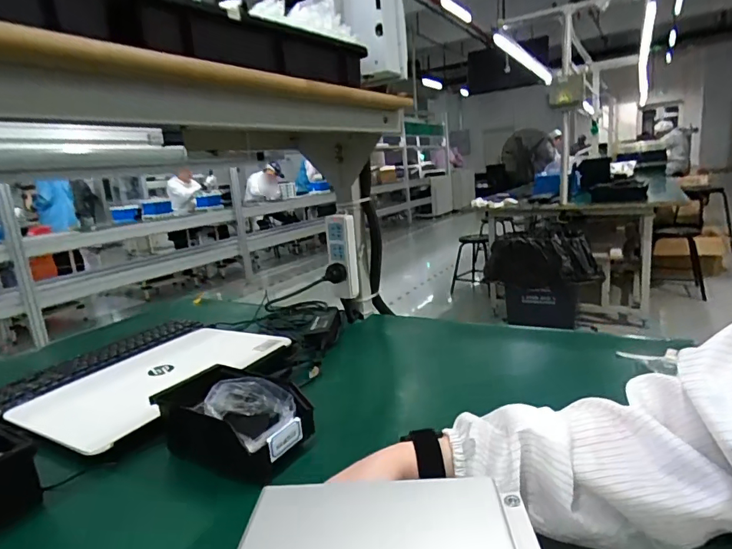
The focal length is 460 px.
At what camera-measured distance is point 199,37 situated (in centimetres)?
58.9

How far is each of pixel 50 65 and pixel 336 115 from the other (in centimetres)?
40.4

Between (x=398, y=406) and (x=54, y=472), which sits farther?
(x=398, y=406)

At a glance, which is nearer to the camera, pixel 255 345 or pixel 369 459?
pixel 369 459

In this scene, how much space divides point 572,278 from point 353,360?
1949mm

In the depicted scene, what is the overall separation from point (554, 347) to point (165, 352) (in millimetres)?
677

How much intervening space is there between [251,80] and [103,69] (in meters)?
0.17

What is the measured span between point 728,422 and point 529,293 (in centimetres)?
237.6

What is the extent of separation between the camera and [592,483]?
1.127ft

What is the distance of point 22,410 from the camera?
659 millimetres

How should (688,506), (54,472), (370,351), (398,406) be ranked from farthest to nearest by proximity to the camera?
(370,351) → (398,406) → (54,472) → (688,506)

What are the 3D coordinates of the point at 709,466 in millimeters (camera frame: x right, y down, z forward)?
(232, 130, 320)

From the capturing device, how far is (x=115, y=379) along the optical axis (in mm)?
739

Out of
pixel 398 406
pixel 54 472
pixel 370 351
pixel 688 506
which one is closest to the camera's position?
pixel 688 506

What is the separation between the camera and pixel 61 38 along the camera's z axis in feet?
1.12

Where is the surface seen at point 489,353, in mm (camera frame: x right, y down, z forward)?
(201, 129, 762)

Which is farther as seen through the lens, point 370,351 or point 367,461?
point 370,351

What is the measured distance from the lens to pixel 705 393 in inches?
12.34

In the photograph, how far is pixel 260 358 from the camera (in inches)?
30.60

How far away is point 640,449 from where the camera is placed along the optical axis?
0.34m

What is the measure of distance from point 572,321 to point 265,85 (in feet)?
8.37

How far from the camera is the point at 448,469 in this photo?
36.6cm

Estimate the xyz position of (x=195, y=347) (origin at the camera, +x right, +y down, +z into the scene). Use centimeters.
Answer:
(-31.3, 13.3, 84.6)
